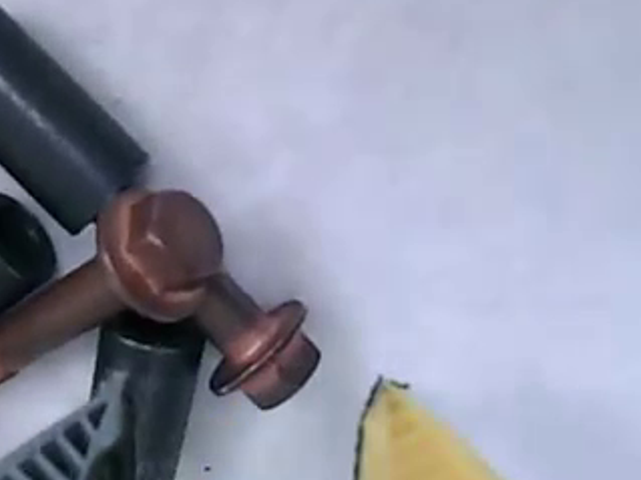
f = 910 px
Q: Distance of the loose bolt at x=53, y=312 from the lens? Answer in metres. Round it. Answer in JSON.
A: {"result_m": 0.15}
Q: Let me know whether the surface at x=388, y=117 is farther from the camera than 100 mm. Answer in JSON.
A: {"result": true}
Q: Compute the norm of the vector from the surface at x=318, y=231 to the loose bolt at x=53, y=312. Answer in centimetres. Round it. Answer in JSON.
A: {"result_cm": 5}
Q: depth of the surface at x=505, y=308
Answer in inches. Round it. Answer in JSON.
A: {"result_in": 6}
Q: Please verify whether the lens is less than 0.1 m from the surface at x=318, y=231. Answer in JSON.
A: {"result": false}
